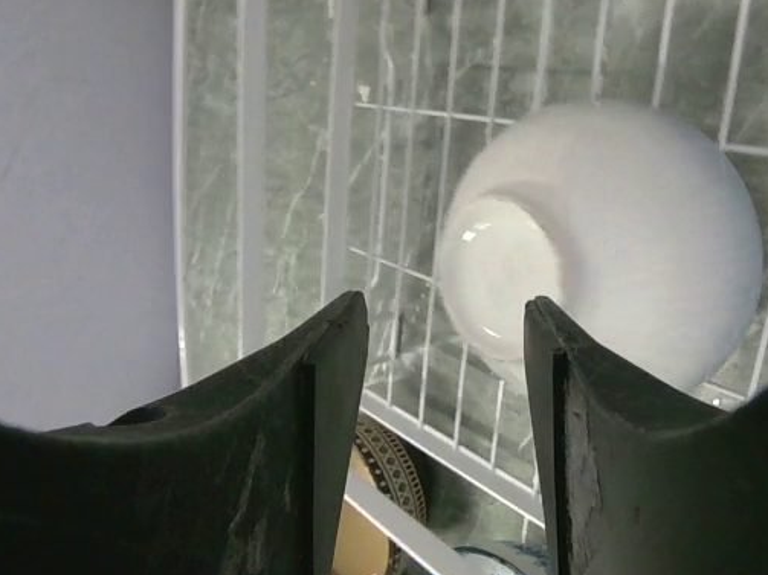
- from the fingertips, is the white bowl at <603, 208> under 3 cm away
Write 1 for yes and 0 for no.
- 0
